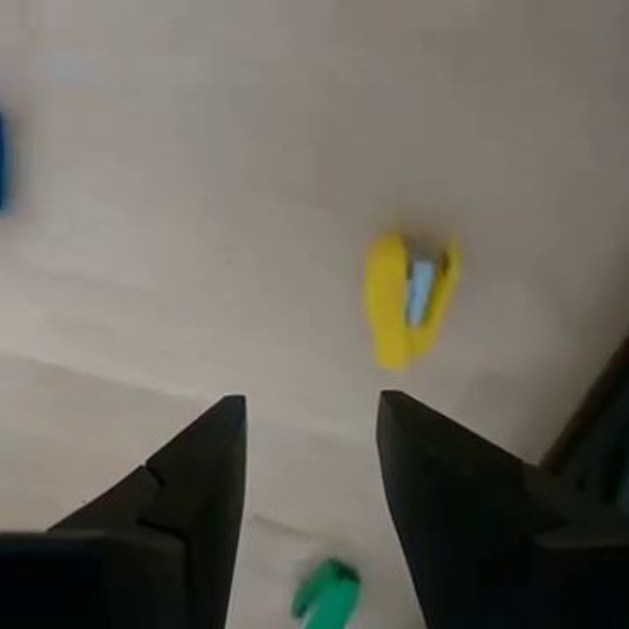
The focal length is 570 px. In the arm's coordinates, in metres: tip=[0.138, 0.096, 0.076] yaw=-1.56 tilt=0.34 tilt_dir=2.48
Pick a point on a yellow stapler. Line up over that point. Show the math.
Yellow stapler: pixel (409, 297)
Spot straight below the gripper: (346, 229)
Gap right in the image ≈ 0.021 m
Gap up in the image ≈ -0.014 m
Image right, in the arm's axes = (cos(yaw), sin(yaw)) = (cos(-1.56), sin(-1.56)) = (0.011, -1.000)
Image up, in the arm's axes = (-sin(yaw), cos(yaw)) = (1.000, 0.011)
Move = gap right × image right + gap up × image up = 0.021 × (0.011, -1.000) + (-0.014) × (1.000, 0.011) = (-0.014, -0.021) m
Goal = tip + move = (0.138, 0.096) + (-0.014, -0.021) = (0.124, 0.075) m
Length of the move = √((-0.014)² + (-0.021)²) = 0.025 m
Lined up before moving (within 0.02 m)? 0.025 ≥ 0.02, so no
